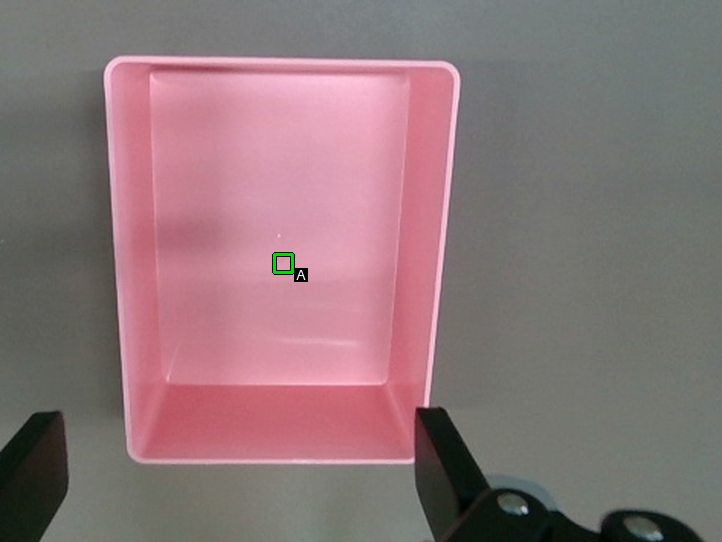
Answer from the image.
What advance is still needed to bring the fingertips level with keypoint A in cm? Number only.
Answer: 37.3
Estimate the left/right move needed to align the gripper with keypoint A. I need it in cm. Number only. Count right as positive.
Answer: 1.7
